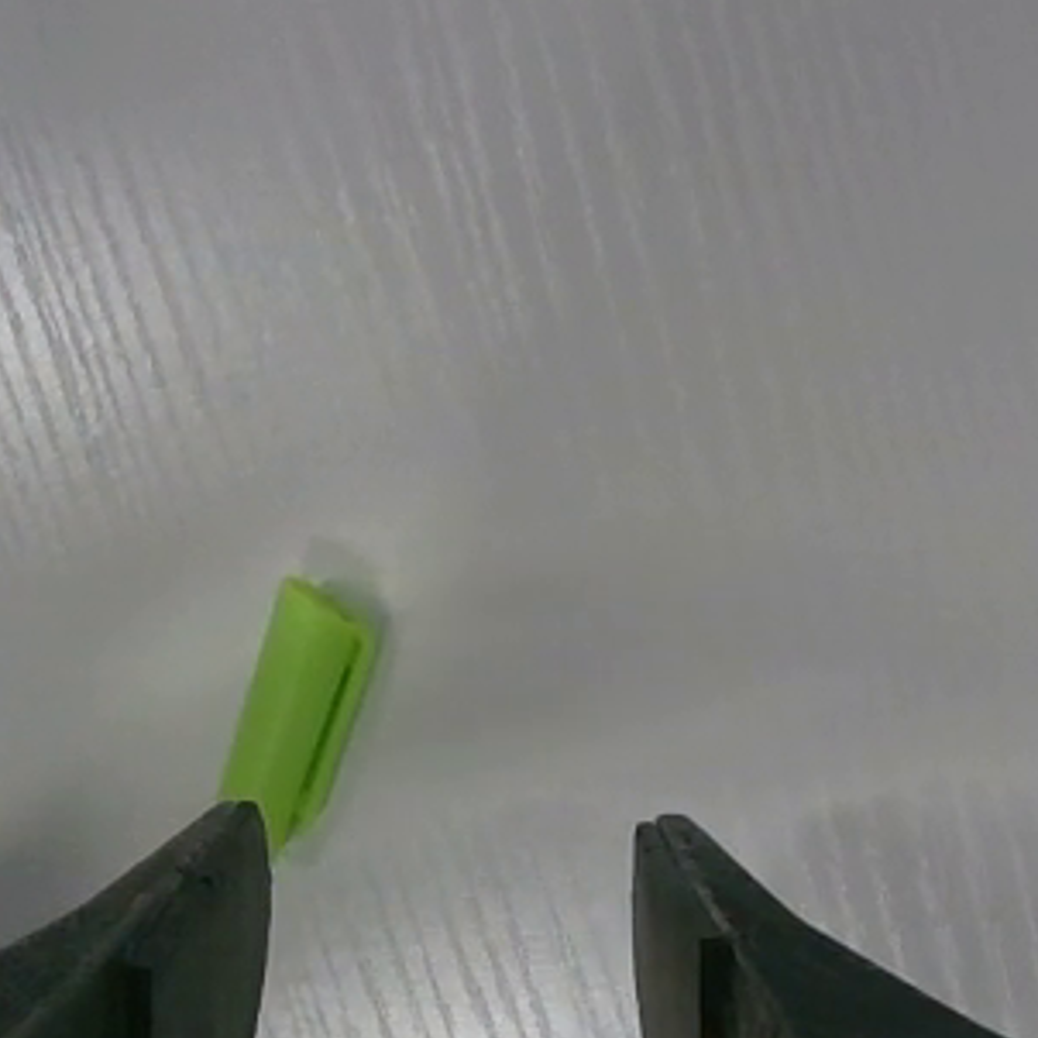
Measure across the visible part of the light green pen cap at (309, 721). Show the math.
Real size ≈ 1.5 cm
Opposite edges: (244, 701), (349, 734)
Size in the image = √((349 − 244)² + (734 − 701)²) = 110 px
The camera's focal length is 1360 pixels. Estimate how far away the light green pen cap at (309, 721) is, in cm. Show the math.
Distance from the camera = focal length × real size / size in the image = 1360 × 1.5 / 110 = 18.5 cm
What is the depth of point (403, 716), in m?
0.191
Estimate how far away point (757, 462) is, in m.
0.175
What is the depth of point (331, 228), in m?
0.181
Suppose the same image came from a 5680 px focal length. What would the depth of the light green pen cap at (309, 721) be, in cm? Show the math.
Distance from the camera = focal length × real size / size in the image = 5680 × 1.5 / 110 = 77.5 cm
